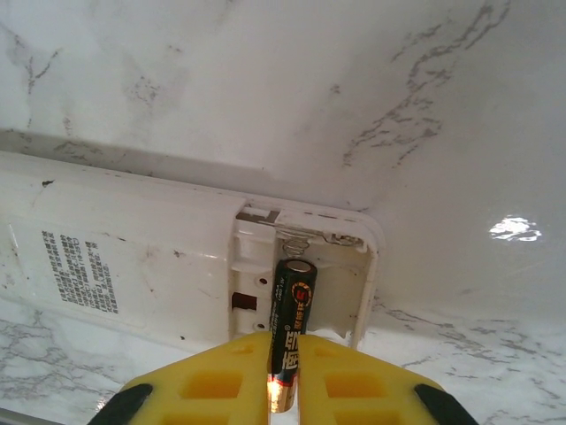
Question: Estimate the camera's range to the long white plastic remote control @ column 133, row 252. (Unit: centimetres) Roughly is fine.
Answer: 9 centimeters

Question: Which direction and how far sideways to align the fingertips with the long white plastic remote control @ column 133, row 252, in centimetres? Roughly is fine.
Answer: left 4 centimeters

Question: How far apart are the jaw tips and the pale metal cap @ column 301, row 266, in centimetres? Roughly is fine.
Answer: 3 centimeters

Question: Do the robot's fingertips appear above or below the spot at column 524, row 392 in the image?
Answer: above

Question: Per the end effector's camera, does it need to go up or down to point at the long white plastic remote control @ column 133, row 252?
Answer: up

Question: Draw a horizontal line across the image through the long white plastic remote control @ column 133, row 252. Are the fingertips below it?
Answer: yes

